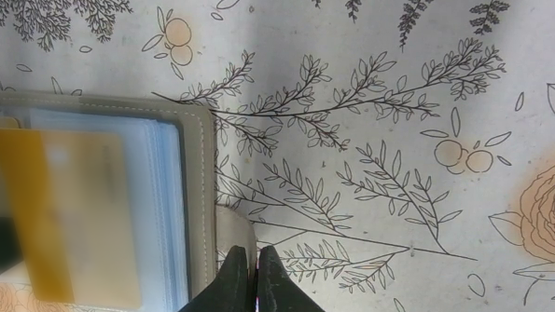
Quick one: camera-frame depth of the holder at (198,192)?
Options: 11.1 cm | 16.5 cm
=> 16.5 cm
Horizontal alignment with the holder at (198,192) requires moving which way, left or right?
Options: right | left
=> left
